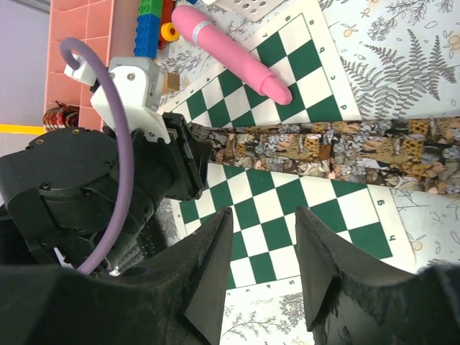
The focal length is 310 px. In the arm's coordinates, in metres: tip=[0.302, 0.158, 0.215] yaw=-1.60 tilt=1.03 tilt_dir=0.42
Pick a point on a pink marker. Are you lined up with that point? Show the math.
Pink marker: pixel (198, 30)
Spot straight below the gripper: (385, 195)
Gap right in the picture ~ -0.233 m
Gap up in the picture ~ 0.220 m
Picture right, in the arm's axes = (cos(yaw), sin(yaw)) = (cos(-1.60), sin(-1.60)) = (-0.029, -1.000)
Picture up, in the arm's axes = (-sin(yaw), cos(yaw)) = (1.000, -0.029)
Move = gap right * picture right + gap up * picture up = -0.233 * (-0.029, -1.000) + 0.220 * (1.000, -0.029) = (0.227, 0.227) m
New position = tip + move = (0.302, 0.158) + (0.227, 0.227) = (0.529, 0.385) m
Length of the move = sqrt(0.227**2 + 0.227**2) = 0.321 m
Lined up (within 0.02 m)? 0.321 >= 0.02, so no
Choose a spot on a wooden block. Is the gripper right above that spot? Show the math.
Wooden block: pixel (172, 78)
Spot straight below the gripper: (385, 195)
Gap right in the picture ~ -0.318 m
Gap up in the picture ~ 0.177 m
Picture right, in the arm's axes = (cos(yaw), sin(yaw)) = (cos(-1.60), sin(-1.60)) = (-0.029, -1.000)
Picture up, in the arm's axes = (-sin(yaw), cos(yaw)) = (1.000, -0.029)
Move = gap right * picture right + gap up * picture up = -0.318 * (-0.029, -1.000) + 0.177 * (1.000, -0.029) = (0.186, 0.313) m
New position = tip + move = (0.302, 0.158) + (0.186, 0.313) = (0.488, 0.471) m
Length of the move = sqrt(0.186**2 + 0.313**2) = 0.364 m
Lined up (within 0.02 m)? 0.364 >= 0.02, so no
